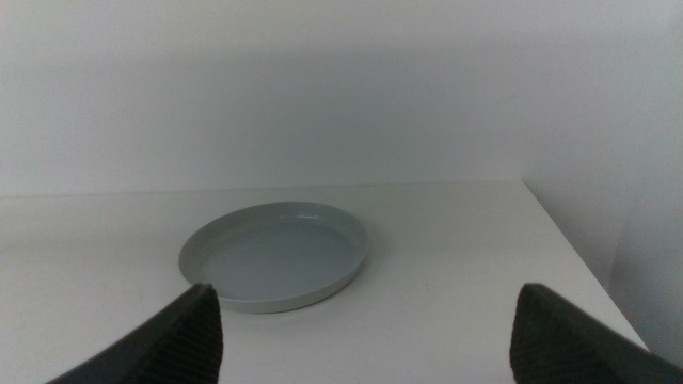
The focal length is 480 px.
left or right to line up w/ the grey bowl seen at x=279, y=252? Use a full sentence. To bring the tool in line with the grey bowl seen at x=279, y=252, nudge it left.
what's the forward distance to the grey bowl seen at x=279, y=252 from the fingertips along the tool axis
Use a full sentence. Only counting the approach direction, the grey bowl seen at x=279, y=252 is forward of the fingertip plane by 346 millimetres.
